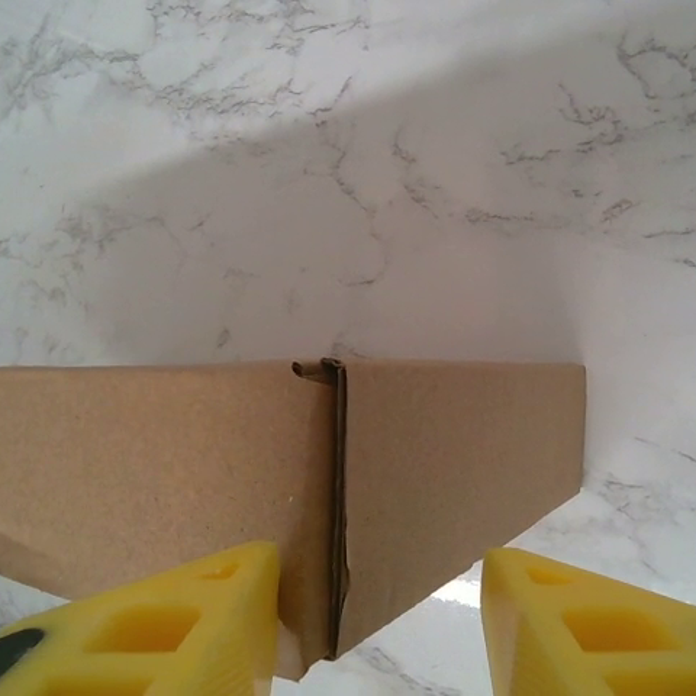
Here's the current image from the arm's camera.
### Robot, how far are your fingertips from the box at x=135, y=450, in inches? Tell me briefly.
The distance from the fingertips to the box at x=135, y=450 is 2.4 in.

